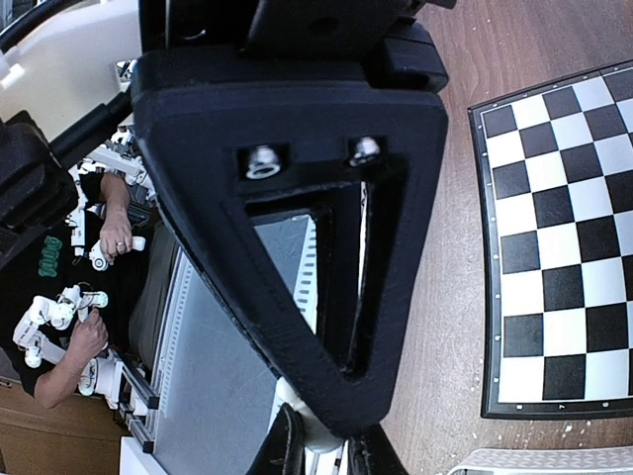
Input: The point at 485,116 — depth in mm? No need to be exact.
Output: approx. 278 mm
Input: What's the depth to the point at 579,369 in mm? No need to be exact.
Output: approx. 166 mm
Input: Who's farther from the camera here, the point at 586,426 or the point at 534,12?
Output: the point at 534,12
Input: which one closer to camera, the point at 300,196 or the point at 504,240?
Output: the point at 300,196
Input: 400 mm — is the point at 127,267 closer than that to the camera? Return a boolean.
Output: false
